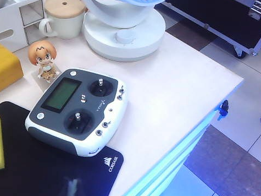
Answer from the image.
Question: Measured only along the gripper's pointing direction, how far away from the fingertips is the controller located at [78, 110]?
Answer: about 298 mm

